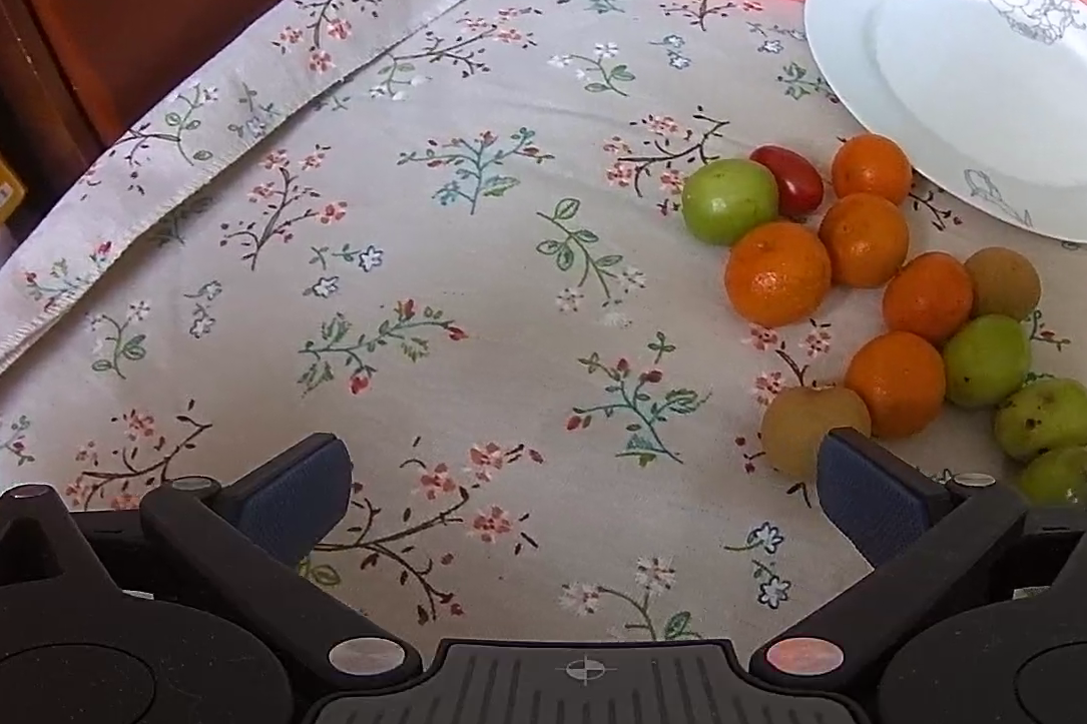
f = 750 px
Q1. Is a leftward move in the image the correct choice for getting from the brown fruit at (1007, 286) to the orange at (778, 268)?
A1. yes

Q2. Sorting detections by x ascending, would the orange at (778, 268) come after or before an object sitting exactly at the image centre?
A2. after

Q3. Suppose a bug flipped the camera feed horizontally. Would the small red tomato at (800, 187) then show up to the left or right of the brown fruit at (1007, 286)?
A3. right

